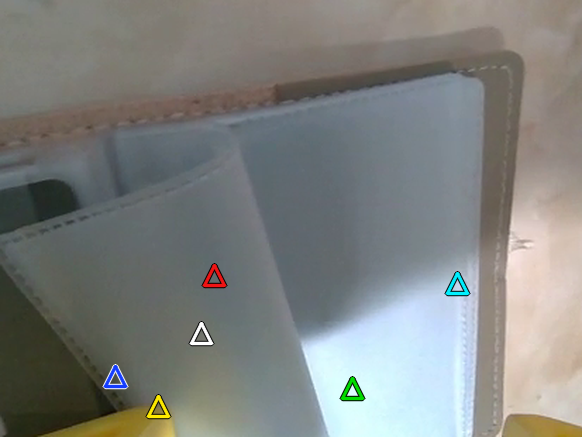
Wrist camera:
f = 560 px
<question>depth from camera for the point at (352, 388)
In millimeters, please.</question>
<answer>Approximately 123 mm.</answer>
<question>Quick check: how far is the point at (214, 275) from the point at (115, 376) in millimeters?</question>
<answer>Approximately 23 mm.</answer>
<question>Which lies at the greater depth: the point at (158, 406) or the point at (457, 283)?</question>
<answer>The point at (457, 283).</answer>
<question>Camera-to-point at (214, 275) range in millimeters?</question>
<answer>Approximately 90 mm.</answer>
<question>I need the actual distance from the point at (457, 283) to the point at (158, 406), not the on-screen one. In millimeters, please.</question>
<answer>Approximately 75 mm.</answer>
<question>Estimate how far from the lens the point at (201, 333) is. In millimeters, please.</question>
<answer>Approximately 90 mm.</answer>
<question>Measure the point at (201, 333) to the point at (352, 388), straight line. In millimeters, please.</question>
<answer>Approximately 48 mm.</answer>
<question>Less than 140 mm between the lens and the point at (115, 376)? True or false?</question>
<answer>True.</answer>
